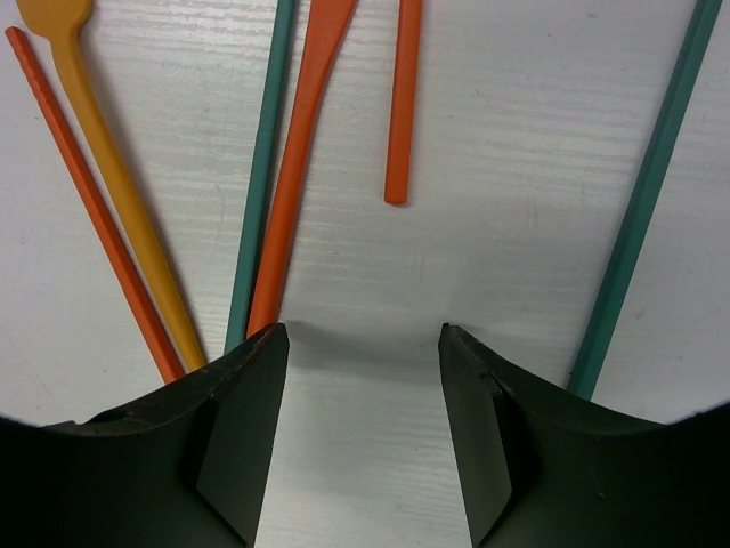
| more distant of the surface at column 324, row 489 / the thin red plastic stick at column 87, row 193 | The surface at column 324, row 489. |
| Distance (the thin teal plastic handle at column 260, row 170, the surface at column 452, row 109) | 61 millimetres. |
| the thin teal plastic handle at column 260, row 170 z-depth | 140 millimetres. |
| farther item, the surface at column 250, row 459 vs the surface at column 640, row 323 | The surface at column 640, row 323. |
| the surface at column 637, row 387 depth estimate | 150 millimetres. |
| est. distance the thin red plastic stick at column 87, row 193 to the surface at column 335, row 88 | 88 millimetres. |
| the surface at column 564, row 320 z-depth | 146 millimetres. |
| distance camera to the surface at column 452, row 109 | 131 millimetres. |
